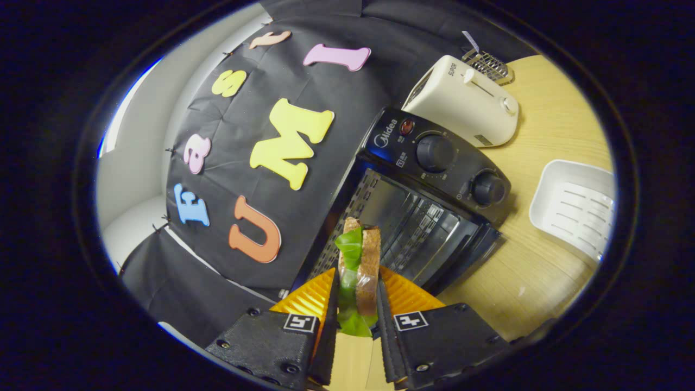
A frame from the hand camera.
the spot at (244, 215) distance from viewpoint ... 0.687 m
the spot at (256, 267) depth estimate ... 0.739 m
est. distance the spot at (404, 317) to the spot at (212, 164) ... 0.960 m
depth to the spot at (472, 178) ... 0.140 m
range to the spot at (212, 164) ... 0.655 m
more distant: the spot at (404, 317) or the spot at (235, 225) ... the spot at (235, 225)
distance from camera to the spot at (282, 169) ... 0.639 m
